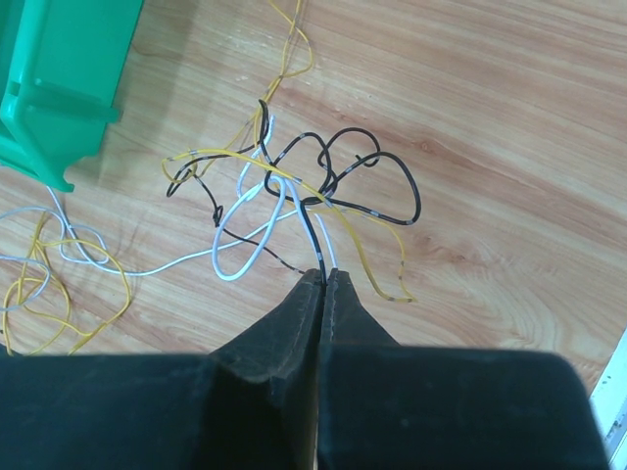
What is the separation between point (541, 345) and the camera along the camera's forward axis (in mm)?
242

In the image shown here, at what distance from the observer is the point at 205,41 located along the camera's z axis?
0.921 feet

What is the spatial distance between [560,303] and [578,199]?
0.201ft

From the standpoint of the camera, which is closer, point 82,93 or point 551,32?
point 551,32

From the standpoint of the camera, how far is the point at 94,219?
312 mm

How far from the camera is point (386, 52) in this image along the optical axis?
25.2 centimetres

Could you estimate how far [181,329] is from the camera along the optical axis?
0.989 ft

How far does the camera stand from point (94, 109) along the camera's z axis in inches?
10.80

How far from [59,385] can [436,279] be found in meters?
0.241

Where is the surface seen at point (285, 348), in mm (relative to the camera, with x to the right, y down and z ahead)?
(-5, 22, 82)

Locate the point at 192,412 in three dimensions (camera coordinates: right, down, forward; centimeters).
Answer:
(-1.0, 1.4, 3.4)

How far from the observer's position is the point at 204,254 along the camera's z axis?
29.3 cm

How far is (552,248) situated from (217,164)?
216mm

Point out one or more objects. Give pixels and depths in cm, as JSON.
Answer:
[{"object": "worktop", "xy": [534, 128], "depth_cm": 23.4}]

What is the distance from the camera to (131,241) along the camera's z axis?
0.306m

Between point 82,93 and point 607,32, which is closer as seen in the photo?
point 607,32

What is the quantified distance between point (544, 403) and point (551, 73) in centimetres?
25.4
